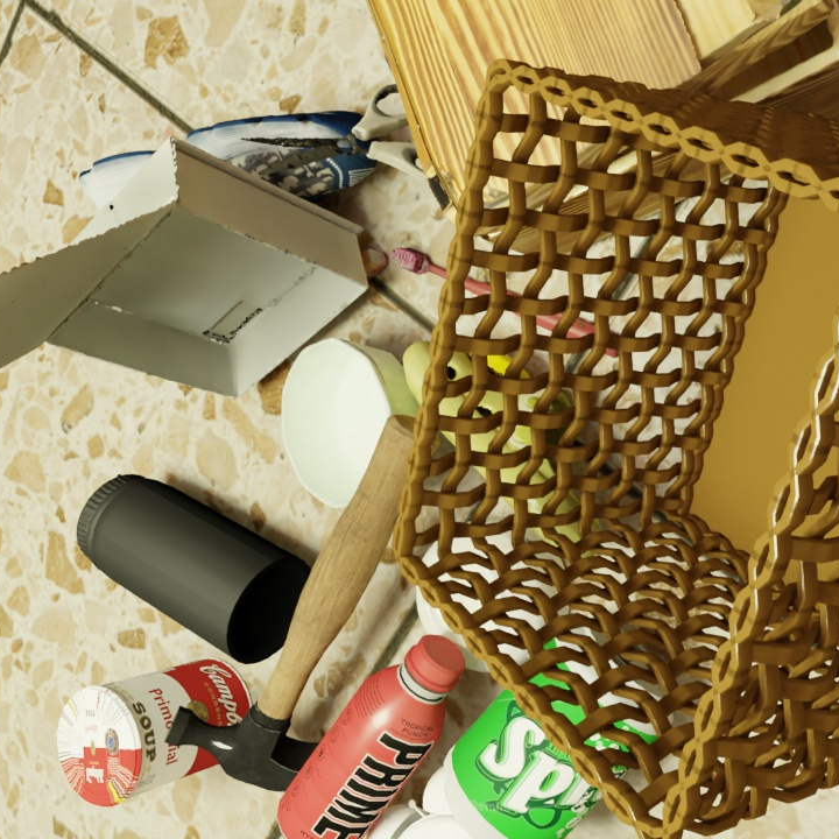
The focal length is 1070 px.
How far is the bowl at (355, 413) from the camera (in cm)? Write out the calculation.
Edge pixels: (396, 357), (300, 484)
Real size parallel to the image plane ≈ 11.2 cm
Apparent size = √((396 − 300)² + (484 − 357)²) = 159 px
Distance from the camera = focal length × real size / apparent size = 1070 × 11.2 / 159 = 75.4 cm
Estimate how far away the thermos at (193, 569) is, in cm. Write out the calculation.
Edge pixels: (84, 505), (290, 624)
Real size parallel to the image plane ≈ 18.4 cm
Apparent size = √((290 − 84)² + (624 − 505)²) = 238 px
Distance from the camera = focal length × real size / apparent size = 1070 × 18.4 / 238 = 82.7 cm
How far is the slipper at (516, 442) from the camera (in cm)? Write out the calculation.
Edge pixels: (457, 352), (578, 539)
Real size parallel to the image plane ≈ 14.1 cm
Apparent size = √((578 − 457)² + (539 − 352)²) = 223 px
Distance from the camera = focal length × real size / apparent size = 1070 × 14.1 / 223 = 67.7 cm
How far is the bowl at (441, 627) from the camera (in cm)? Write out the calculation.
Edge pixels: (468, 538), (468, 669)
Real size parallel to the image plane ≈ 8.7 cm
Apparent size = 669 − 538 = 131 px
Distance from the camera = focal length × real size / apparent size = 1070 × 8.7 / 131 = 71.1 cm
